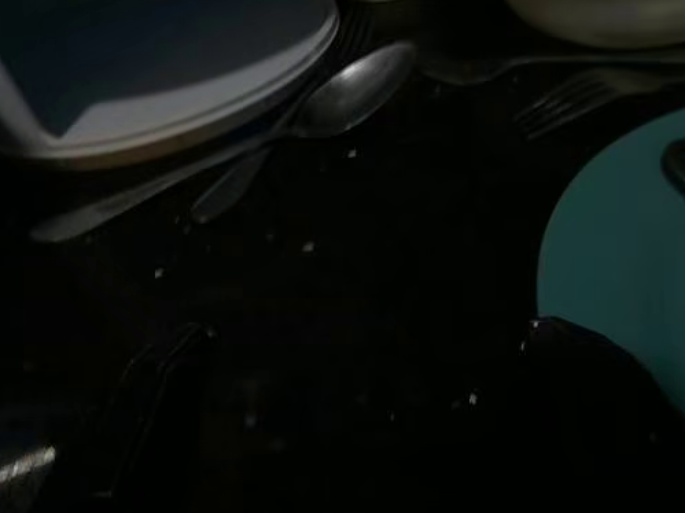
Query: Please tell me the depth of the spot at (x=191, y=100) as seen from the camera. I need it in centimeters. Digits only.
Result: 27.3
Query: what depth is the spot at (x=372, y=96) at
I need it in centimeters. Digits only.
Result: 24.9
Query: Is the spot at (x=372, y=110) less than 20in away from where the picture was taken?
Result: Yes.
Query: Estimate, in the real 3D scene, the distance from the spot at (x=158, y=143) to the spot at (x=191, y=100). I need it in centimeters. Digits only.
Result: 3.4
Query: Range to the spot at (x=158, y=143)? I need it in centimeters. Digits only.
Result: 25.3
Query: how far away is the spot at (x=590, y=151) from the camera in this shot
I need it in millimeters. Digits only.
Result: 214
